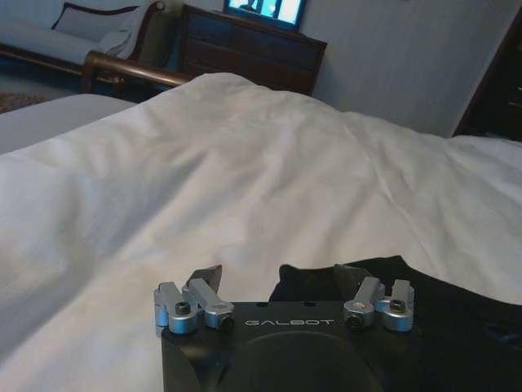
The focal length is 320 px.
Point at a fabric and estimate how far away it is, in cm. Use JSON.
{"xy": [238, 175], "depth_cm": 43.4}
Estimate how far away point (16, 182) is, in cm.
26.1
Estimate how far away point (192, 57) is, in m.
2.596
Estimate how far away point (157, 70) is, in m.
1.319
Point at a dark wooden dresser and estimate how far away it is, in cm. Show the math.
Position in the image: (278, 59)
Edges: (181, 38), (319, 68)
Span in the image = sqrt((319 - 181)^2 + (68 - 38)^2) = 141 px
Actual span: about 112.6 cm
Distance from the camera = focal length * actual span / span in the image = 320 * 112.6 / 141 = 255.5 cm
